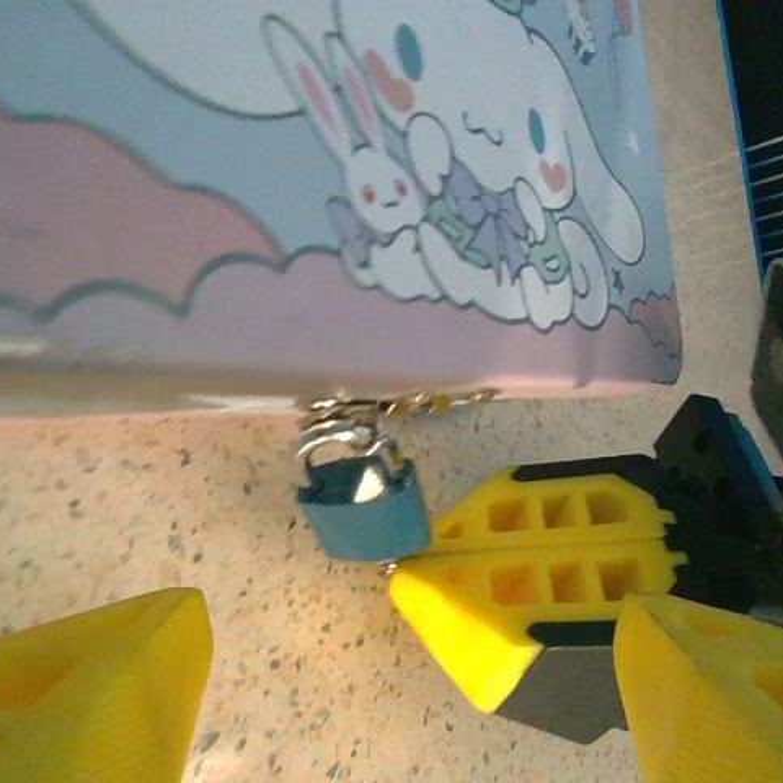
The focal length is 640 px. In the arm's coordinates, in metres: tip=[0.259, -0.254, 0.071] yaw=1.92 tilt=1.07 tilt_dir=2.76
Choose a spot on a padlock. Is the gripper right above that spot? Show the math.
Padlock: at (361, 501)
Spot straight below the gripper: (187, 599)
Error right in the image ≈ 0.013 m
Error up in the image ≈ 0.019 m
Image right, in the arm's axes = (cos(yaw), sin(yaw)) = (cos(1.92), sin(1.92)) = (-0.342, 0.940)
Image up, in the arm's axes = (-sin(yaw), cos(yaw)) = (-0.940, -0.342)
Move = error right × image right + error up × image up = 0.013 × (-0.342, 0.940) + 0.019 × (-0.940, -0.342) = (-0.022, 0.006) m
Target = tip + move = (0.259, -0.254) + (-0.022, 0.006) = (0.237, -0.248) m
Distance to move = √((-0.022)² + 0.006²) = 0.023 m
Lined up (within 0.02 m)? 0.023 ≥ 0.02, so no
